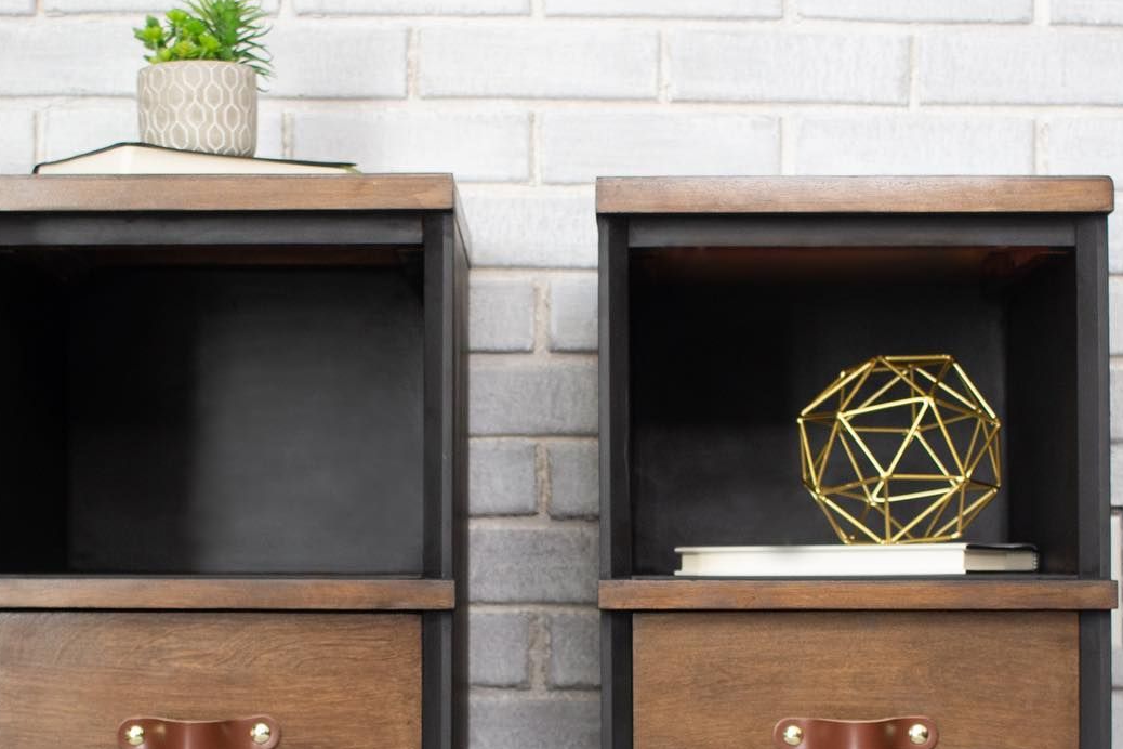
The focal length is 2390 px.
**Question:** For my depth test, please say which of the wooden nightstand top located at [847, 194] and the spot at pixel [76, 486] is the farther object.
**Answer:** The farther one is the spot at pixel [76, 486].

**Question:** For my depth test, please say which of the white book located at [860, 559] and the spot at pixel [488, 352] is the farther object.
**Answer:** The farther one is the spot at pixel [488, 352].

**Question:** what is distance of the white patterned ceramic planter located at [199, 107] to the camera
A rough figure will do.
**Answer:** Looks like 193 centimetres.

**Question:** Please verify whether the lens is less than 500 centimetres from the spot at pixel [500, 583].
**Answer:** Yep.

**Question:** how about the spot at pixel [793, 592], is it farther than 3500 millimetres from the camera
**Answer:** Nope.

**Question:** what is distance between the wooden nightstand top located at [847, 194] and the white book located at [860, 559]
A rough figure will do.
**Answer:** The distance is about 28 centimetres.

